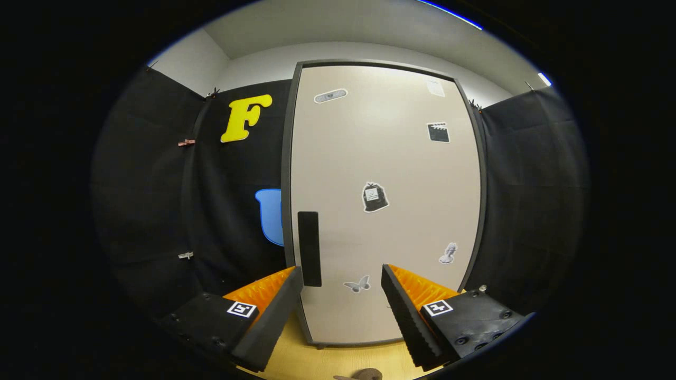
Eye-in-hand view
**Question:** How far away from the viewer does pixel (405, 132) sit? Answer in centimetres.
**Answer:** about 26.3 cm

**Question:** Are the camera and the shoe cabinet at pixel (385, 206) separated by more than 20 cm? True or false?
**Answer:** true

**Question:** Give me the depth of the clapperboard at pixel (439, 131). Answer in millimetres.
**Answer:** about 260 mm

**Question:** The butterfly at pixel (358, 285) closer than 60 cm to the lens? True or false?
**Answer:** true

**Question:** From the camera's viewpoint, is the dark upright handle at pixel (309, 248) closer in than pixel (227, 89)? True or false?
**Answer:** true

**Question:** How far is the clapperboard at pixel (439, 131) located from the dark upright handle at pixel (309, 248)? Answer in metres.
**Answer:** about 0.330 m

